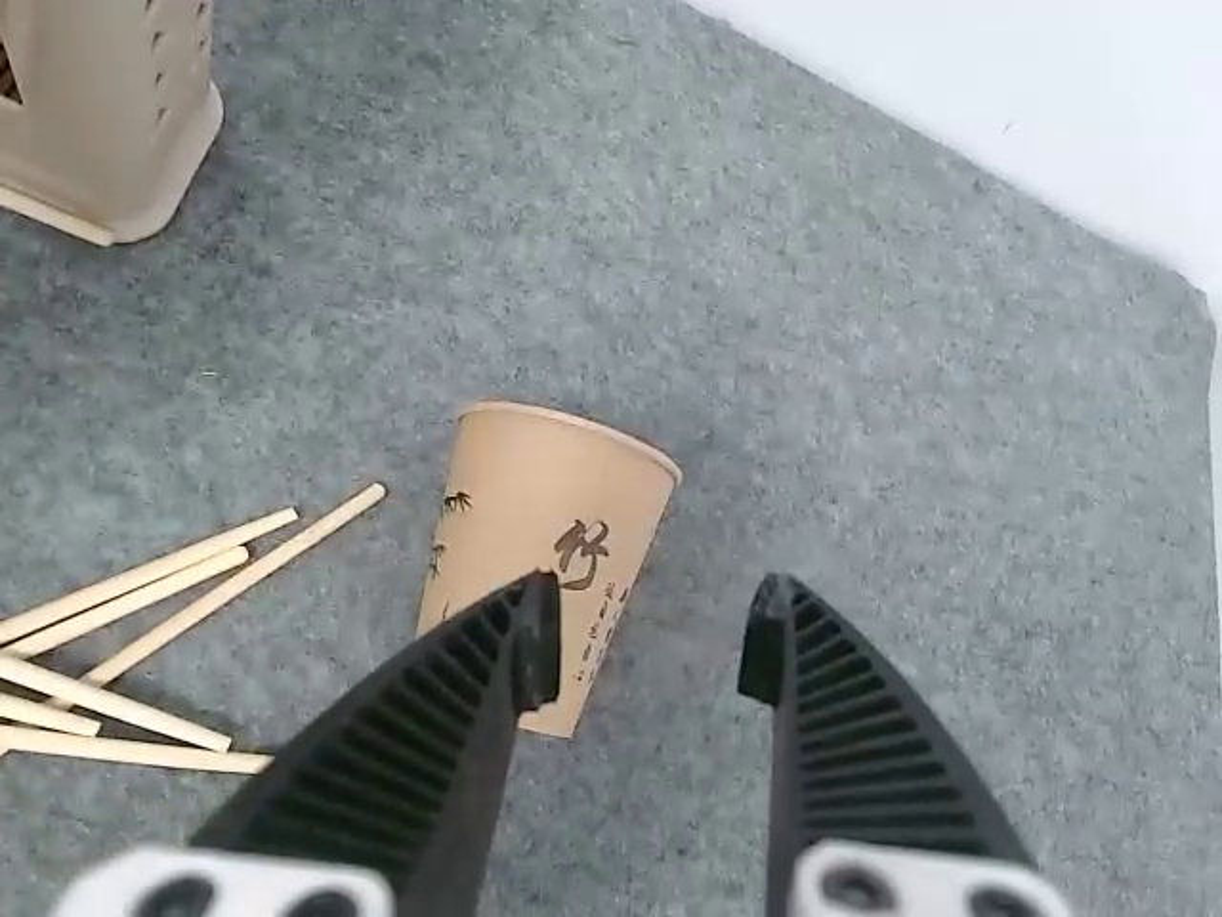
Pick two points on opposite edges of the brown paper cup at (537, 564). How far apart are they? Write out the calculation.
Real size ≈ 6.0 cm
Edge pixels: (440, 523), (625, 602)
Apparent size = √((625 - 440)² + (602 - 523)²) = 201 px
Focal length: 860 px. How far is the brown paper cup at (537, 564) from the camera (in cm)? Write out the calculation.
Distance = focal length · real size / apparent size = 860 · 6.0 / 201 = 25.7 cm
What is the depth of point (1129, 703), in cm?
41.1
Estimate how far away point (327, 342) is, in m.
0.295
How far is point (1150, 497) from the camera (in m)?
0.453
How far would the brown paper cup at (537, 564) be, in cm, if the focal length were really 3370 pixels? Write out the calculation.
Distance = focal length · real size / apparent size = 3370 · 6.0 / 201 = 100.6 cm
